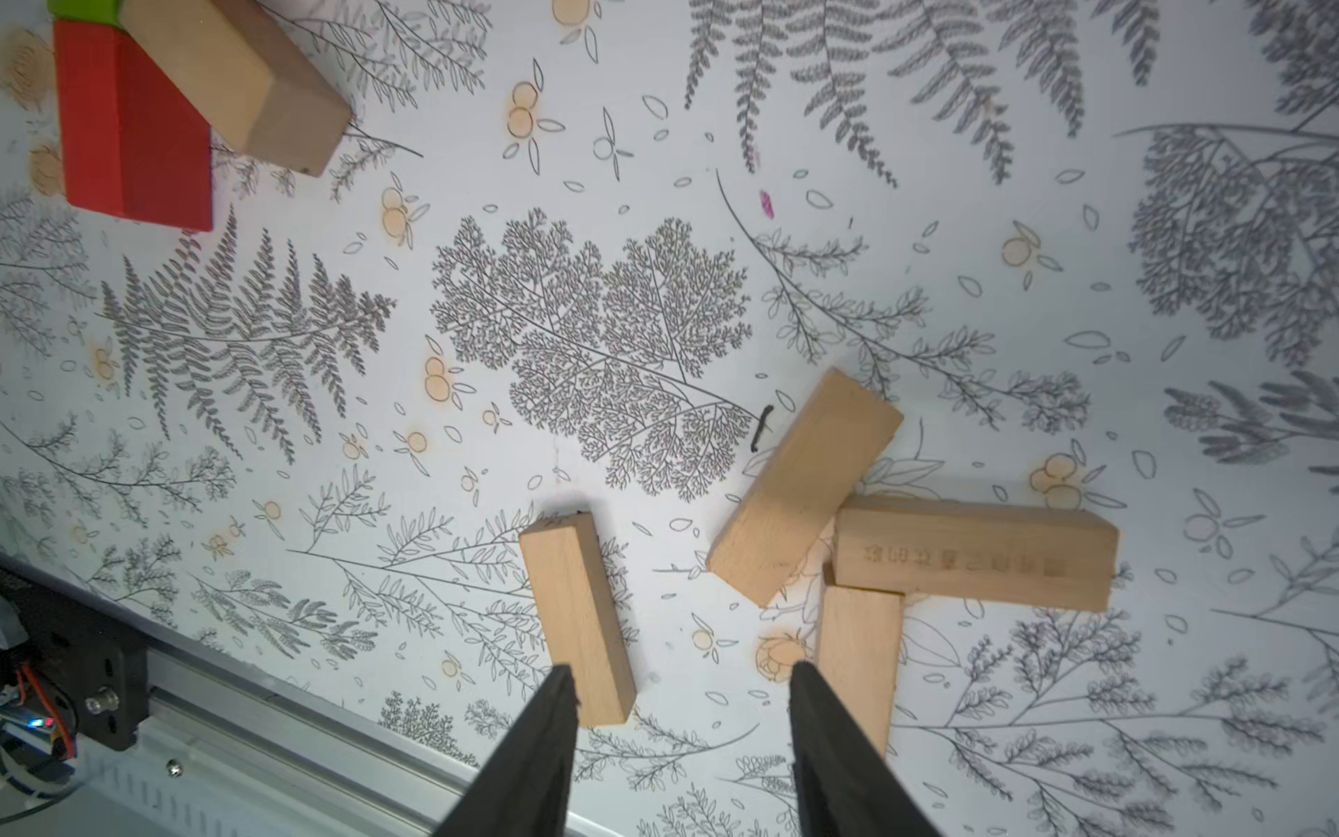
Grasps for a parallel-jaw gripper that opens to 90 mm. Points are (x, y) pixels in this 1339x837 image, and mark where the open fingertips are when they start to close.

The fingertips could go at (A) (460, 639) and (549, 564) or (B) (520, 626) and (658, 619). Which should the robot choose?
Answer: B

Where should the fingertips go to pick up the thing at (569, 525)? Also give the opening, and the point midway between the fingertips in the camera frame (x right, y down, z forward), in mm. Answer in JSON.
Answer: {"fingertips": [[531, 619], [639, 605]], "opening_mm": 47, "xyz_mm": [-36, 71, 186]}

